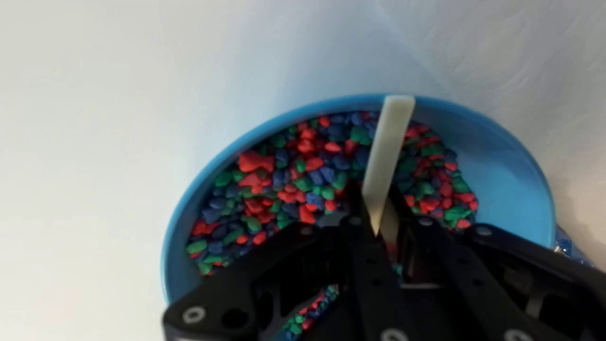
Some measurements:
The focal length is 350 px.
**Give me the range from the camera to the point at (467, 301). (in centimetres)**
About 8.1 cm

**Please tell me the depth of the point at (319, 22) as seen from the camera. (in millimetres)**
About 167 mm

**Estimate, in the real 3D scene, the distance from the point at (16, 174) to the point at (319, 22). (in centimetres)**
About 18.3 cm

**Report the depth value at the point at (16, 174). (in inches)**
About 7.6 in

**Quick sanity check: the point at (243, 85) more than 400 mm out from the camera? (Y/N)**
N

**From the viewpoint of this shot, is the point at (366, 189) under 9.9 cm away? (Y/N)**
N

